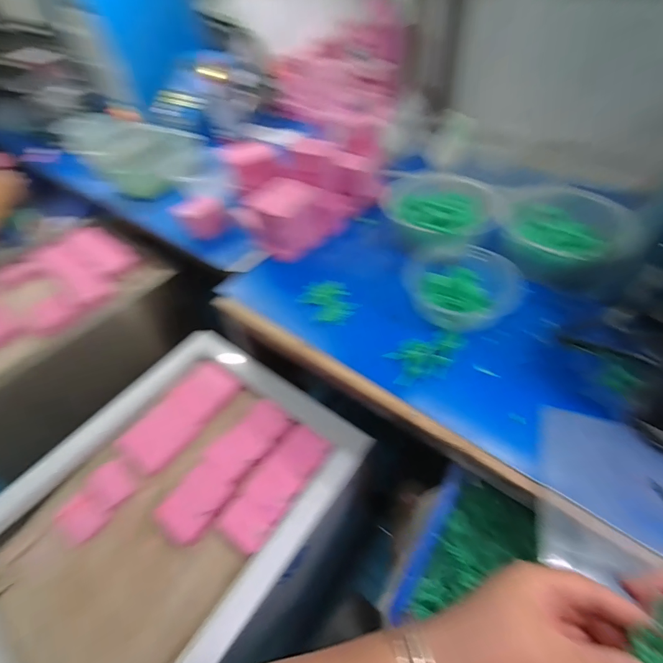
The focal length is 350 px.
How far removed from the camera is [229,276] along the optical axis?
1.921 ft

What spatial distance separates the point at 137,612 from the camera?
451mm

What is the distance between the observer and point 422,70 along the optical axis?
753mm

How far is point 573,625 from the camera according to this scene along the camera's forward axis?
229mm

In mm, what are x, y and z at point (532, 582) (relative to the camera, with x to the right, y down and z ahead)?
(121, 152, 214)

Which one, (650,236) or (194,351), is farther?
(194,351)

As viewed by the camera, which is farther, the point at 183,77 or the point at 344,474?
the point at 183,77

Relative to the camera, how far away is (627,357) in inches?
15.98

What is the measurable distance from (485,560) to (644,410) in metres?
0.239

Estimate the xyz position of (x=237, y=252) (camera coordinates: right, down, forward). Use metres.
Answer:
(-0.176, -0.148, 0.662)

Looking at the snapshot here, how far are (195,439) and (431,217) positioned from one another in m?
0.515

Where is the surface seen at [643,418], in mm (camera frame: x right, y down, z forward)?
(317, 88, 360)

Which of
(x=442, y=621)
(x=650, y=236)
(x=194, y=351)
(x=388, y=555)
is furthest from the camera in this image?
(x=388, y=555)

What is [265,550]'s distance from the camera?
453mm

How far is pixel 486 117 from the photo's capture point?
34.54 inches

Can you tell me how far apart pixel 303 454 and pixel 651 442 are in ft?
1.373

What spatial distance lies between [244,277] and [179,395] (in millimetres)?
252

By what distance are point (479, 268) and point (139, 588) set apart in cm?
61.9

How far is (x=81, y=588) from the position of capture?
0.455 m

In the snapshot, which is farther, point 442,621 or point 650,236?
point 650,236

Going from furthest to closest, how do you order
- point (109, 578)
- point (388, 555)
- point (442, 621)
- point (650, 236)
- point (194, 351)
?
point (388, 555)
point (194, 351)
point (109, 578)
point (650, 236)
point (442, 621)

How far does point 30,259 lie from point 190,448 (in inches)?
24.53

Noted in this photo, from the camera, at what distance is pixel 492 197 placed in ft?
1.723
